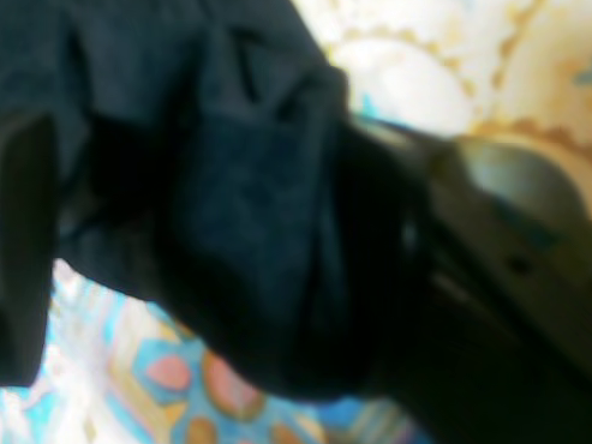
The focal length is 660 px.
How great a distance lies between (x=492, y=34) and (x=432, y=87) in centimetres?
1.1

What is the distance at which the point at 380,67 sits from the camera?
113 mm

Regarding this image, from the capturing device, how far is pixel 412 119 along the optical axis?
108 millimetres

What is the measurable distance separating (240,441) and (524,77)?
0.298 ft

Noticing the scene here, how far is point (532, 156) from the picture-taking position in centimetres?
9.9

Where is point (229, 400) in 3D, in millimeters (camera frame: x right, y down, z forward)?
(-15, 38, 142)

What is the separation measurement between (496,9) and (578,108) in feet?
0.060

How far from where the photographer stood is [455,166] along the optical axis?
10.0cm

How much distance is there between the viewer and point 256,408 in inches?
5.43

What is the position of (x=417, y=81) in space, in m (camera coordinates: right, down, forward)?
(0.019, -0.023, 0.109)

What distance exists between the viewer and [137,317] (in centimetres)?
15.5

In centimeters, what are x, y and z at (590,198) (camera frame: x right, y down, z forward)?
(3.8, -0.3, 9.6)

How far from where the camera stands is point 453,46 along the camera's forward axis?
10.4cm

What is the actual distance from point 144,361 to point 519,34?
0.109 m

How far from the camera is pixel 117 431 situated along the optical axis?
0.558 ft

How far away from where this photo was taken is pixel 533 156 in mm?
99
